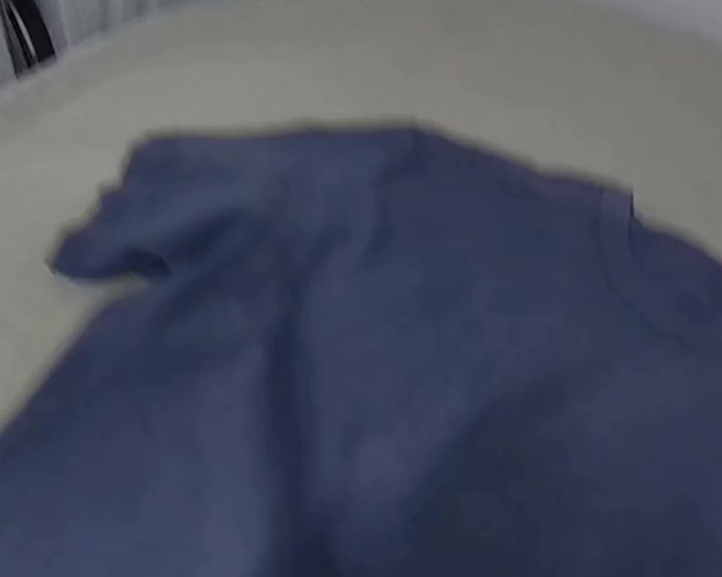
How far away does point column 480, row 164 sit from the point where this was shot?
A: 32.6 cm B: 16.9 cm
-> A
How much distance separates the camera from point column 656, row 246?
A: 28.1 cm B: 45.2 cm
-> A
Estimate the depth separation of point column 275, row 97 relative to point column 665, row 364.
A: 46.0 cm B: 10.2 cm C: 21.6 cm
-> C
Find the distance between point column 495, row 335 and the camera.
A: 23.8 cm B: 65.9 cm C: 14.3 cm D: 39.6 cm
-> A
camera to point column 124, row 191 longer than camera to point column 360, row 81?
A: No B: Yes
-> A
